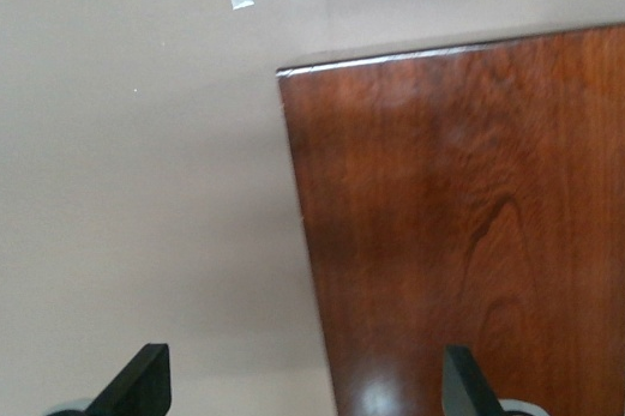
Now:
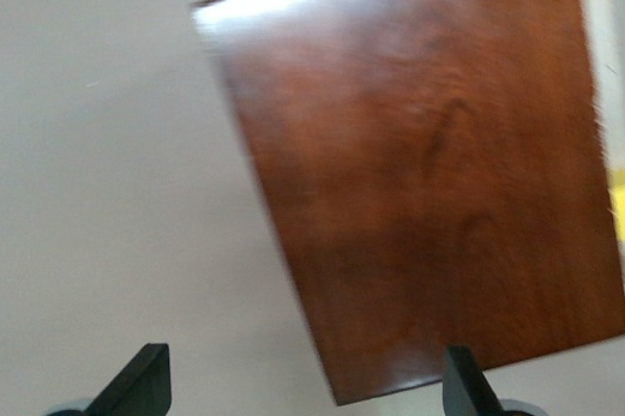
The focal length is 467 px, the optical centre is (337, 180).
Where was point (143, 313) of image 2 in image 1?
[151, 312]
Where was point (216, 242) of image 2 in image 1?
[234, 257]
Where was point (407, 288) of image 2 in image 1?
[428, 353]
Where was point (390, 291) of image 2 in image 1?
[412, 354]
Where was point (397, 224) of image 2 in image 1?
[431, 296]
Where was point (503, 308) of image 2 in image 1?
[513, 382]
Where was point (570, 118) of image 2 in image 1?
[609, 225]
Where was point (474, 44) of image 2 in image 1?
[534, 148]
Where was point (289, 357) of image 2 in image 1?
[286, 372]
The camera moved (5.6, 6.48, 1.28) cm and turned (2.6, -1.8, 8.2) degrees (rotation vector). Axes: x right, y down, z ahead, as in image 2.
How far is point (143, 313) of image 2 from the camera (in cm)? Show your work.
Same point in image 1: (151, 312)
Lens distortion: small
Without the rotation = (151, 312) rotated by (-2.6, 1.8, -8.2) degrees = (187, 358)
Shift in y = 358 - 313 = 45 px
Pixels from centre = 358 - 180 = 178 px
Depth = (focal length × move down - pixels from centre × move ahead) / shift = (467 × 6.48 - 178 × 1.28) / 45 = (3026.16 - 227.84) / 45 = 2798.32 / 45 = 62.2 cm
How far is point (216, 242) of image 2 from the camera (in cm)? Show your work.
Same point in image 1: (234, 257)
Lens distortion: small
Without the rotation = (234, 257) rotated by (-2.6, 1.8, -8.2) degrees = (262, 291)
Shift in y = 291 - 242 = 49 px
Pixels from centre = 291 - 180 = 111 px
Depth = (focal length × move down - pixels from centre × move ahead) / shift = (467 × 6.48 - 111 × 1.28) / 49 = (3026.16 - 142.08) / 49 = 2884.08 / 49 = 58.9 cm
